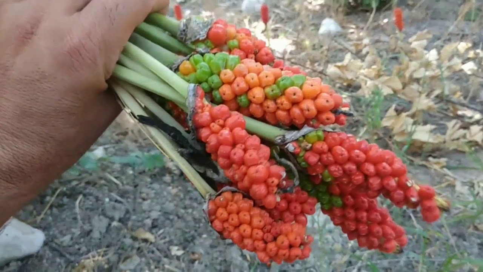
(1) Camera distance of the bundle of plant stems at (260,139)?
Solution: 42 centimeters, roughly.
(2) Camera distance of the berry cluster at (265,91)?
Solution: 41 centimeters, roughly.
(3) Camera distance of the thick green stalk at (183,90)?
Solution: 43 centimeters, roughly.
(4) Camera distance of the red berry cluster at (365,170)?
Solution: 39 centimeters, roughly.
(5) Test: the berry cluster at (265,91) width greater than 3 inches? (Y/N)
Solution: N
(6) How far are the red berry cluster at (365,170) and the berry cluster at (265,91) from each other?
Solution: They're about 7 centimeters apart.
